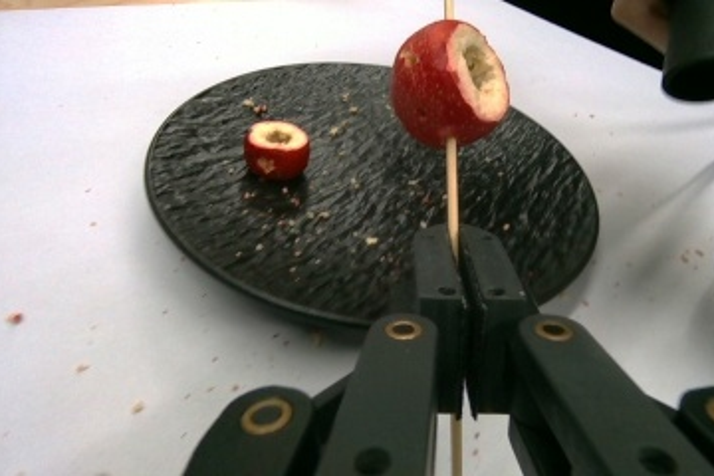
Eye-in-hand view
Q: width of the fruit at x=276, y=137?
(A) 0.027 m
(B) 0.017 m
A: A
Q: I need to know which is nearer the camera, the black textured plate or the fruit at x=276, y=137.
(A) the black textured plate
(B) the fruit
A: A
